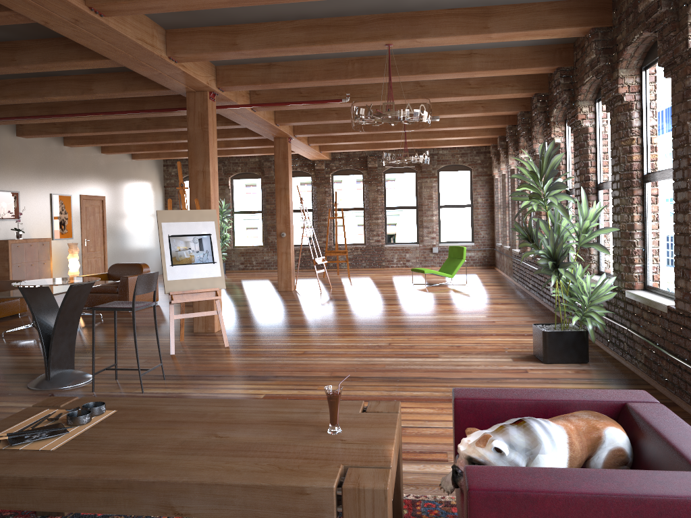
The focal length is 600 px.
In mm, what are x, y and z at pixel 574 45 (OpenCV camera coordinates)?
(2650, -2151, 6915)

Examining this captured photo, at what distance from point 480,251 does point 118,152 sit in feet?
31.4

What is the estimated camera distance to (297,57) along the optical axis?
7275mm

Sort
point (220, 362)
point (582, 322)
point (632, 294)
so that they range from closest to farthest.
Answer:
point (632, 294) → point (582, 322) → point (220, 362)

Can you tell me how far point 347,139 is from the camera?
1324cm

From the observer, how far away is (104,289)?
9993 mm

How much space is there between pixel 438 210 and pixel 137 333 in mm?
10388

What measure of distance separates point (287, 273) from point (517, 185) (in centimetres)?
519

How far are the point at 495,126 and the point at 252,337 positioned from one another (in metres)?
6.70

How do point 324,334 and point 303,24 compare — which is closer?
point 303,24

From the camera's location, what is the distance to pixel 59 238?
1234 cm

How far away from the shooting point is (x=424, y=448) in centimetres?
361

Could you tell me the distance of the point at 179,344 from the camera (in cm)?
693

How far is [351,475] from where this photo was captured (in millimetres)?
1973

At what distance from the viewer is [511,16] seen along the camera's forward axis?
5.64 m

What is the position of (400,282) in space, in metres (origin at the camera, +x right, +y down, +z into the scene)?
(1.20, 1.12, 13.03)

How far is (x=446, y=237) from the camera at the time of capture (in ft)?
54.1

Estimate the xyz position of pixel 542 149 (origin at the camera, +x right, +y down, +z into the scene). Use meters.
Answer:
(1.83, -0.76, 5.54)

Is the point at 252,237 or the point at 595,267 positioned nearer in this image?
the point at 595,267

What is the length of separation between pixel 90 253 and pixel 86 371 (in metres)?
8.44

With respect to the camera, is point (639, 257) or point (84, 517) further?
point (639, 257)

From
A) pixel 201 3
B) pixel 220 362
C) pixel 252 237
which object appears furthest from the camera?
pixel 252 237

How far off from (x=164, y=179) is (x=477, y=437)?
16.3 metres
